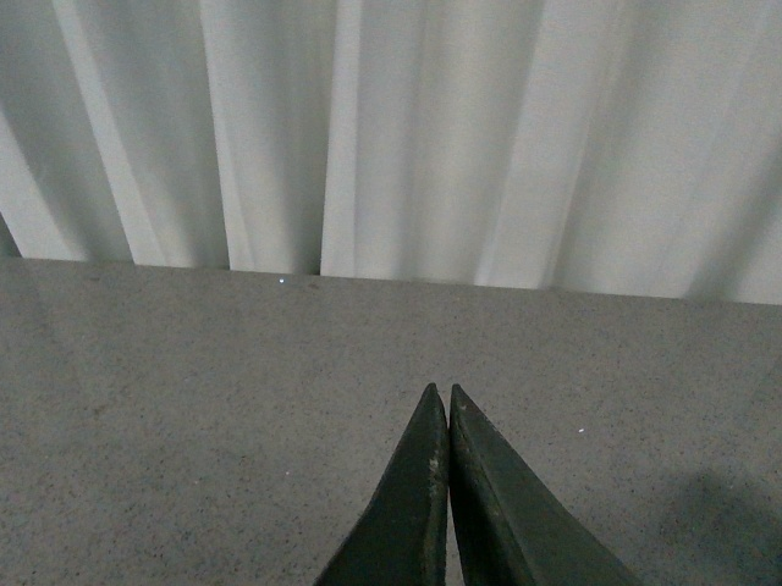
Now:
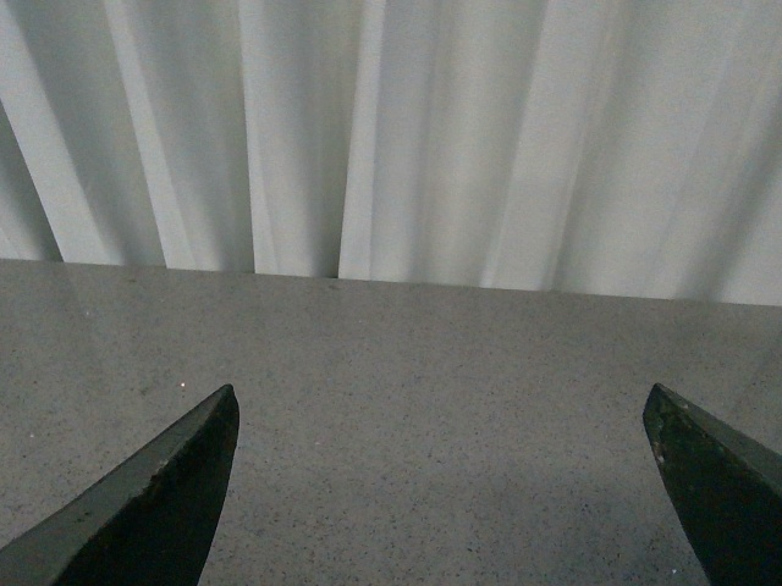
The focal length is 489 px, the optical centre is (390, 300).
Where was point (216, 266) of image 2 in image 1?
[188, 262]
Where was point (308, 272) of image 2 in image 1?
[287, 269]
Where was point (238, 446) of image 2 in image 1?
[200, 477]
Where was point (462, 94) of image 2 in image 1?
[454, 73]
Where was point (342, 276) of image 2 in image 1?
[324, 273]
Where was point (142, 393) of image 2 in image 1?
[96, 413]
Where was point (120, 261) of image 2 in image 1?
[83, 257]
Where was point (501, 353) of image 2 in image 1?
[495, 362]
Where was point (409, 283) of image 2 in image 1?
[397, 281]
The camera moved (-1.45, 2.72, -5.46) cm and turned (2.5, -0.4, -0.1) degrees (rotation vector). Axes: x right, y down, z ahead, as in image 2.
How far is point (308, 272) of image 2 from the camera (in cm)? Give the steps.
Match in image 1: (287, 269)
Lens distortion: small
Without the rotation = (287, 269) rotated by (-2.5, 0.4, 0.1) degrees = (291, 290)
Disparity in y = 290 - 272 = 18 px
Pixels from centre = 290 - 300 = -10 px
Depth = (focal length × move down - pixels from centre × move ahead) / disparity = (489 × 2.72 - (-10) × (-5.46)) / 18 = (1330.08 - 54.6) / 18 = 1275.48 / 18 = 70.9 cm
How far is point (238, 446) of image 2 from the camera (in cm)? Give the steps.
Match in image 1: (200, 477)
Lens distortion: small
Without the rotation = (200, 477) rotated by (-2.5, 0.4, 0.1) degrees = (200, 501)
Disparity in y = 501 - 446 = 55 px
Pixels from centre = 501 - 300 = 201 px
Depth = (focal length × move down - pixels from centre × move ahead) / disparity = (489 × 2.72 - 201 × (-5.46)) / 55 = (1330.08 - (-1097.46)) / 55 = 2427.54 / 55 = 44.1 cm
